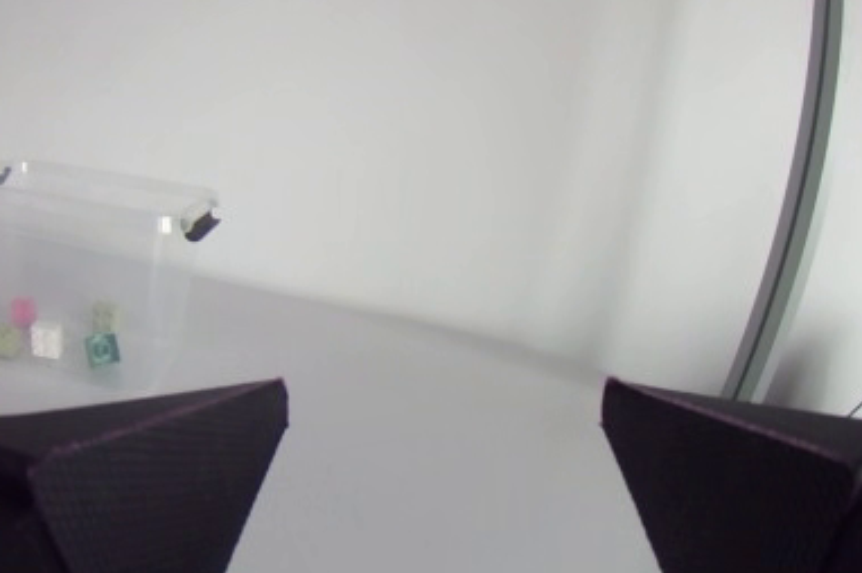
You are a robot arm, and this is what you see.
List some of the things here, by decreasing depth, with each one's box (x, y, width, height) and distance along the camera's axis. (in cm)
green cube: [86, 332, 34, 36]; 38.3 cm
green cube: [90, 300, 34, 34]; 37.2 cm
white cube: [29, 320, 34, 39]; 36.5 cm

